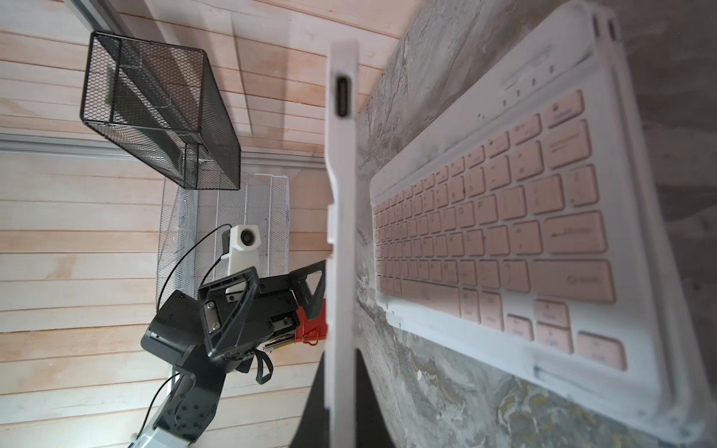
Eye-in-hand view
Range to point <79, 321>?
64.7 cm

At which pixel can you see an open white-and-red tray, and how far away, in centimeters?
Not in the image

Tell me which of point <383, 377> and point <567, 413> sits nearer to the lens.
Point <567, 413>

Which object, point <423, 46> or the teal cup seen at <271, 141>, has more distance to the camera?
Not found

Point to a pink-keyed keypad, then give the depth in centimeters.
<504, 240>, 13.4 cm

